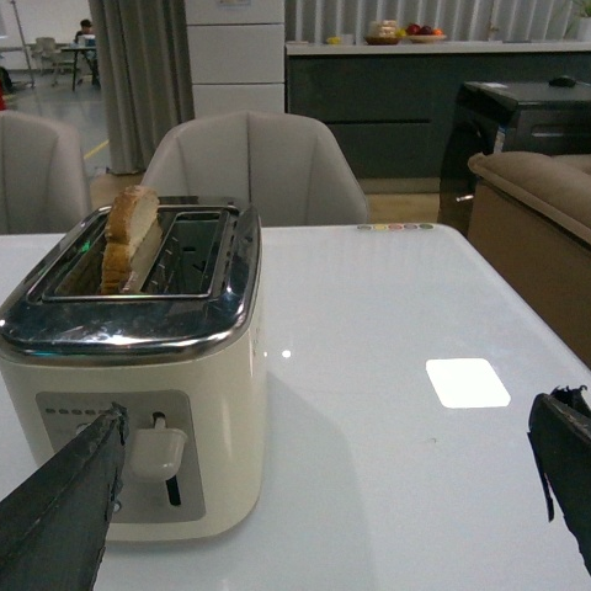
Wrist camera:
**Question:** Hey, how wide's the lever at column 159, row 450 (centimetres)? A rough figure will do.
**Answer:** I'd estimate 3cm.

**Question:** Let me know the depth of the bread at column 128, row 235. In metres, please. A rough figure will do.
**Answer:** Its depth is about 0.33m.

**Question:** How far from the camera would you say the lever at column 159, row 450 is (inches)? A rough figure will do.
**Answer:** The depth is 10in.

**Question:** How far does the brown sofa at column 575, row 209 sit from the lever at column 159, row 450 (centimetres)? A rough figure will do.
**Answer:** That's roughly 125cm.

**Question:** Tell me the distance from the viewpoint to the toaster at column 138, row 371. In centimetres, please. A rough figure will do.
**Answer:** Looks like 25cm.

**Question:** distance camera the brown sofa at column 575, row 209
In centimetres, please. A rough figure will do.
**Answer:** Its depth is about 117cm.

